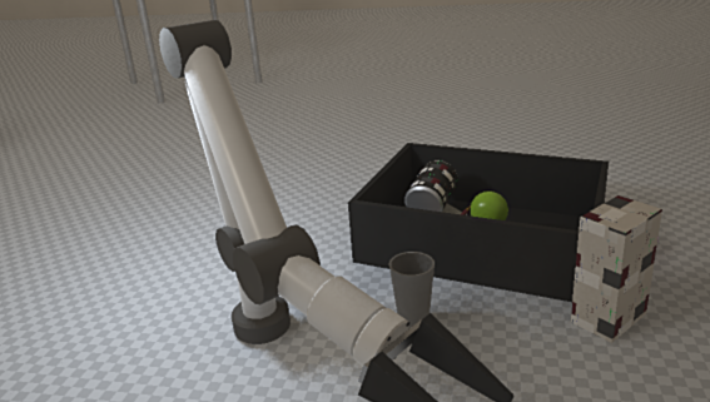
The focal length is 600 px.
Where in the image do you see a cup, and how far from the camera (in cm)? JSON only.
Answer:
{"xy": [412, 286], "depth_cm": 84.1}

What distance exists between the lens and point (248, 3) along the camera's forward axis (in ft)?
7.127

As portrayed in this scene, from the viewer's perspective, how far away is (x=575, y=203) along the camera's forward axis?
1150 millimetres

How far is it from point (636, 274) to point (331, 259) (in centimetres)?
50.8

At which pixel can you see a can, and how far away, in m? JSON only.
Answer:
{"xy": [432, 187], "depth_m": 1.083}

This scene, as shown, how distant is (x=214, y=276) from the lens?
3.484 ft

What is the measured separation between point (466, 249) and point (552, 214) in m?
0.305

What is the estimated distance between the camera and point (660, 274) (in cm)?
96.7

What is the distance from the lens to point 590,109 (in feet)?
5.743

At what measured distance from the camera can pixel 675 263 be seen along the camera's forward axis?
3.257 feet

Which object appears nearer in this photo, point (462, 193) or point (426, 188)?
point (426, 188)

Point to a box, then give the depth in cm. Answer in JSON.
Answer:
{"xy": [615, 266], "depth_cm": 78.2}

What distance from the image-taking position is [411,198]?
110.1 centimetres

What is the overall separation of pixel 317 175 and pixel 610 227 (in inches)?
31.32

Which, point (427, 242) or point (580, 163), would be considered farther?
point (580, 163)

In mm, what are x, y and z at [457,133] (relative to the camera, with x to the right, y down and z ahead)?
(285, -188, 1640)

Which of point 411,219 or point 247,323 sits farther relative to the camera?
point 411,219

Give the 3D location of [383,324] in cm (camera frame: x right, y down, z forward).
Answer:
(2.7, 11.7, 56.9)

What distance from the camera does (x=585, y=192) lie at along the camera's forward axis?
1132 millimetres

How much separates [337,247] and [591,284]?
1.542ft
